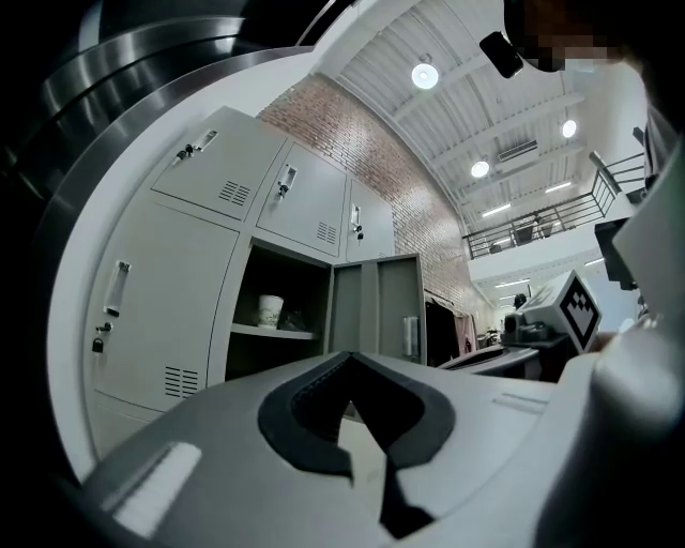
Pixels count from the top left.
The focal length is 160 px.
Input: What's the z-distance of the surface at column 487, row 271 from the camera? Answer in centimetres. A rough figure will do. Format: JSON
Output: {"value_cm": 334}
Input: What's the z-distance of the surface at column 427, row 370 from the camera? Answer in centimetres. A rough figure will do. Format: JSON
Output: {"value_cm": 7}
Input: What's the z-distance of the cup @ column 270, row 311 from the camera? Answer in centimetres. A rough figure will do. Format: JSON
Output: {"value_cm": 41}
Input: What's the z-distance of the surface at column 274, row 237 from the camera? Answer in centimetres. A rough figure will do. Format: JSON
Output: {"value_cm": 40}
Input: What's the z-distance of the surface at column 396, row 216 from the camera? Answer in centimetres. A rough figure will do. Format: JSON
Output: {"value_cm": 179}
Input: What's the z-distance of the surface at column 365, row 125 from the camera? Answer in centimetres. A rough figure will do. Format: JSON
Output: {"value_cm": 199}
